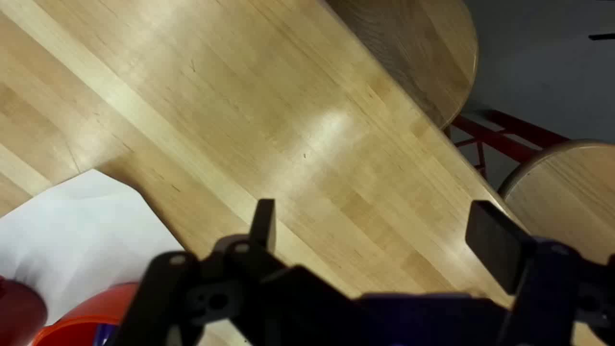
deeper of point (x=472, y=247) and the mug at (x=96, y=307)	the mug at (x=96, y=307)
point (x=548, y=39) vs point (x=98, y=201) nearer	point (x=98, y=201)
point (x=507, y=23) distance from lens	1150 mm
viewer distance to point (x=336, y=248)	382 mm
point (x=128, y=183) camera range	359 mm
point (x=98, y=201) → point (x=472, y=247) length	355 mm
